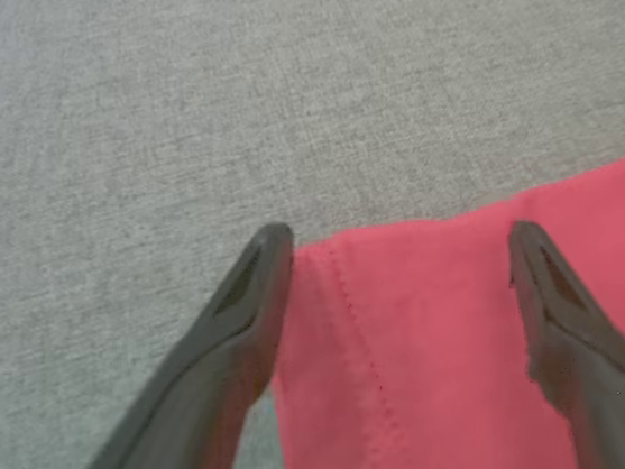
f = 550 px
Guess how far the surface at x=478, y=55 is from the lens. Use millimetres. 148 millimetres
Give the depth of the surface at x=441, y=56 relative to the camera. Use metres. 0.149 metres
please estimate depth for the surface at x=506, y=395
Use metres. 0.100 metres
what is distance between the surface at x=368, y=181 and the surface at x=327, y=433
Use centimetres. 5.7 centimetres
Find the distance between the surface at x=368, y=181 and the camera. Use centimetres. 13.1 centimetres
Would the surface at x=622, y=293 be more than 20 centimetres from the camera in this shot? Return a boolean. false
